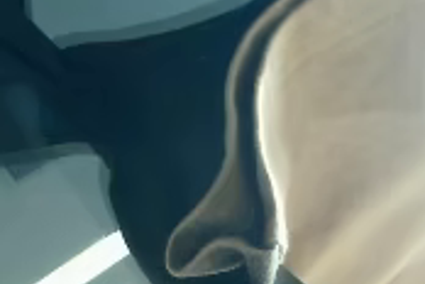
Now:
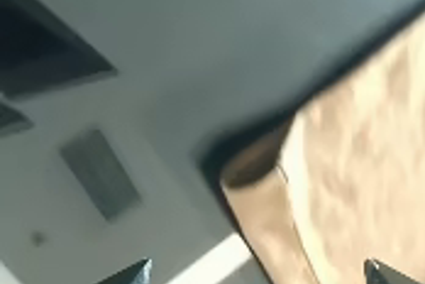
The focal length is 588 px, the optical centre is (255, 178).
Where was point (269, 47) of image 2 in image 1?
out of view
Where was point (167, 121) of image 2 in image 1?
out of view
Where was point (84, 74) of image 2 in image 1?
out of view
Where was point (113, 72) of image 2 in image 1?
out of view
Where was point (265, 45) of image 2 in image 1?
out of view
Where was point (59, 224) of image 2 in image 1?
out of view
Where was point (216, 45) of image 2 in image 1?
out of view
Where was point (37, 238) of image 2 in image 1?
out of view
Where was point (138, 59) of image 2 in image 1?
out of view
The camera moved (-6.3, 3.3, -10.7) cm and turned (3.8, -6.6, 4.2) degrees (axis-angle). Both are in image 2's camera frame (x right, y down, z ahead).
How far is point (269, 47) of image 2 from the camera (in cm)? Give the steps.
Same point in image 1: out of view, so can't triangulate
Depth by eye: about 24.2 cm
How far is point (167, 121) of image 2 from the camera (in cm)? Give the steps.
Same point in image 1: out of view, so can't triangulate
Depth by eye: about 22.7 cm
